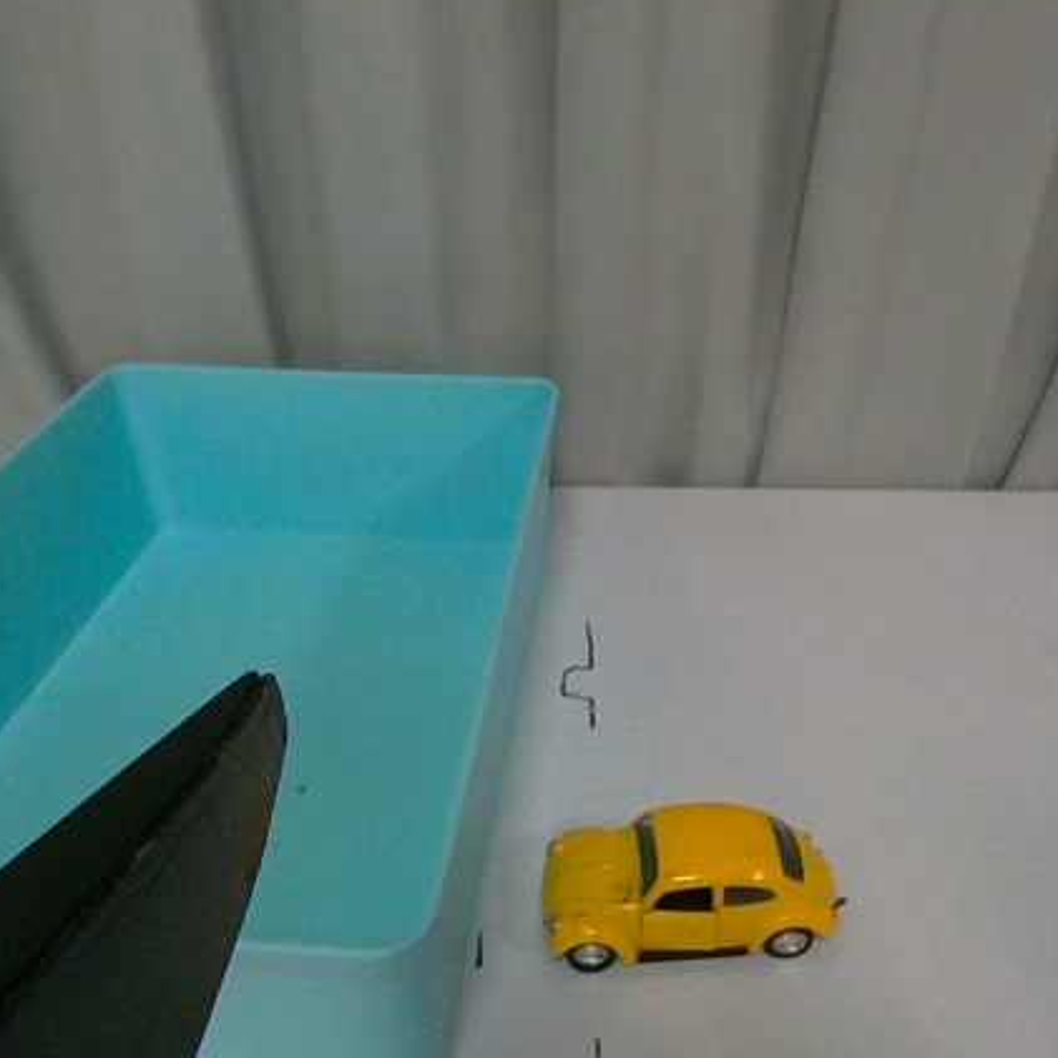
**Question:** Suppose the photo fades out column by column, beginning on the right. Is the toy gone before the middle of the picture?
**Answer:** Yes

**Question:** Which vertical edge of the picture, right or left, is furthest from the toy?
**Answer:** Left

